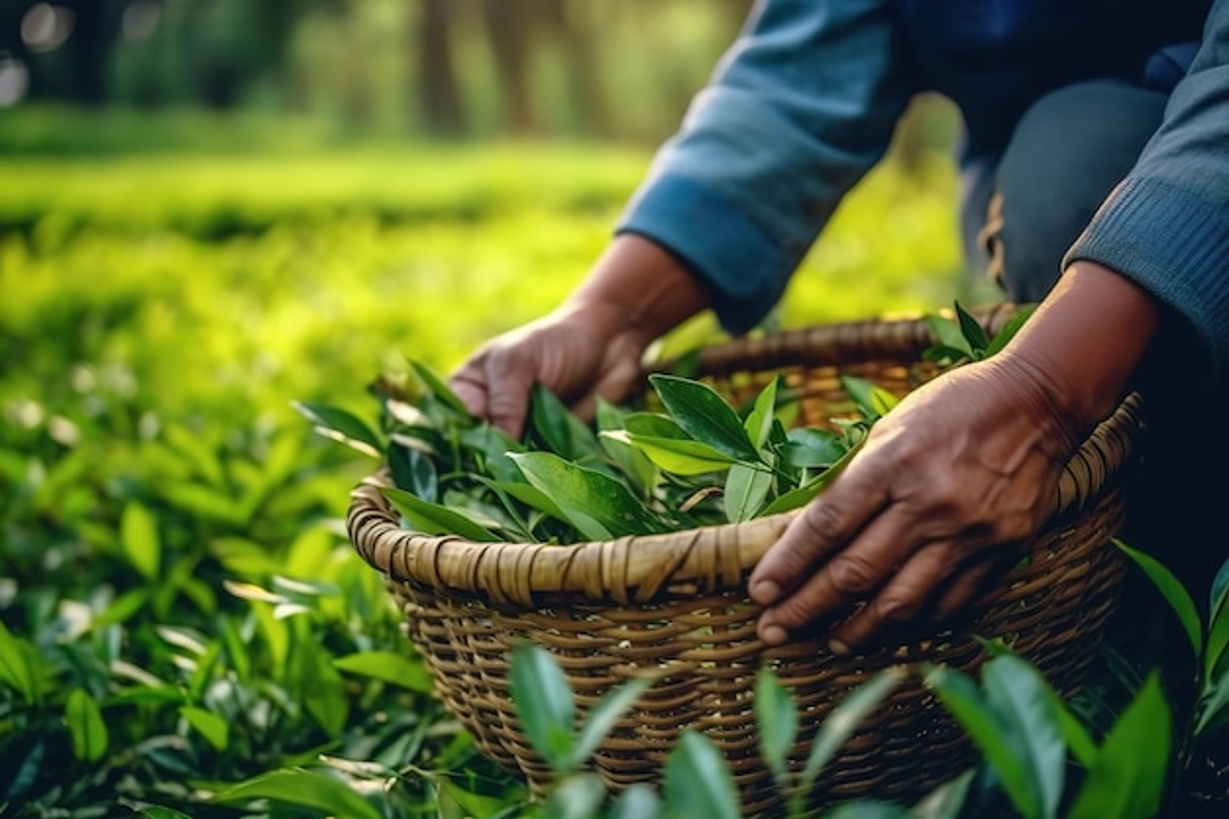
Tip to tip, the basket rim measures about 14.4 inches.
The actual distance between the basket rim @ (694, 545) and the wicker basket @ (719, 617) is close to 1.8 inches.
